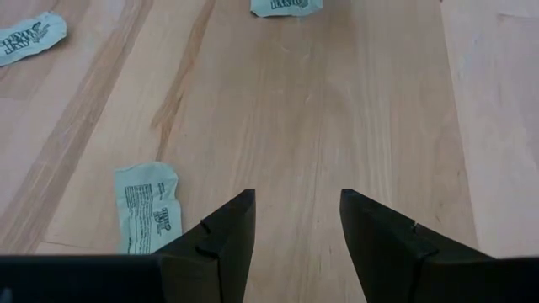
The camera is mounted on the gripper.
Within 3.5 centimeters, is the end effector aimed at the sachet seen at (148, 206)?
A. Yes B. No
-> B
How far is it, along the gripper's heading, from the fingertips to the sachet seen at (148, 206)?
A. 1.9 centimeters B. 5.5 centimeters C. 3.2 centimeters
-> C
